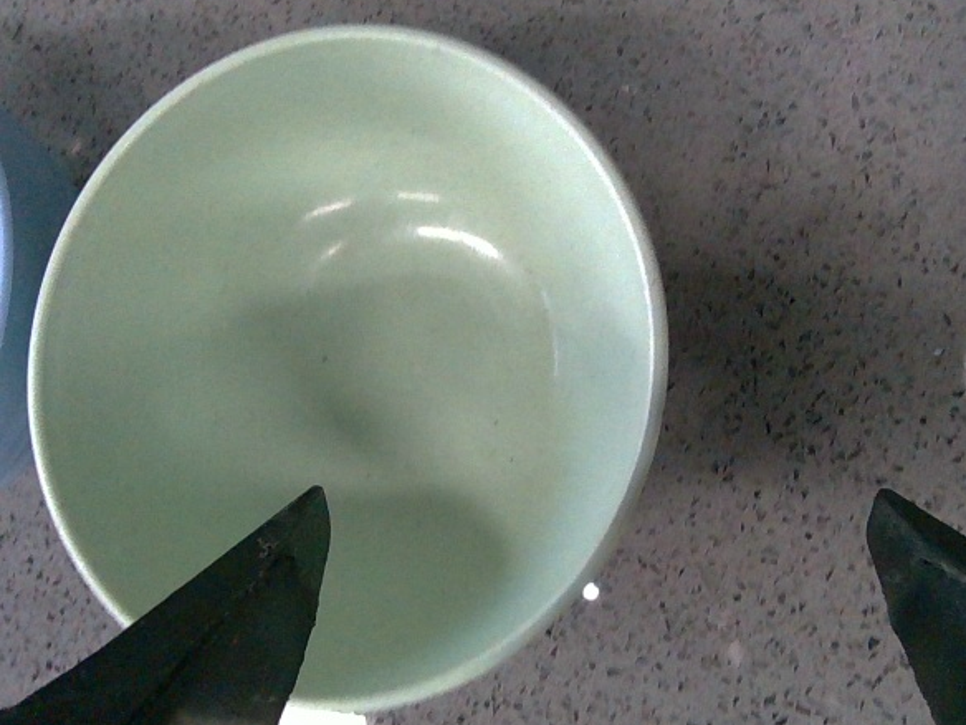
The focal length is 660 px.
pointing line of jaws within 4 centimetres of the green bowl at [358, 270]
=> No
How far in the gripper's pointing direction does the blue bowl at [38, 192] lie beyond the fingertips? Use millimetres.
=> About 78 millimetres.
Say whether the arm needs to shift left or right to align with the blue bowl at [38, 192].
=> Left.
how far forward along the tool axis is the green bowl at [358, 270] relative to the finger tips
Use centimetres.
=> About 9.2 centimetres, forward only.
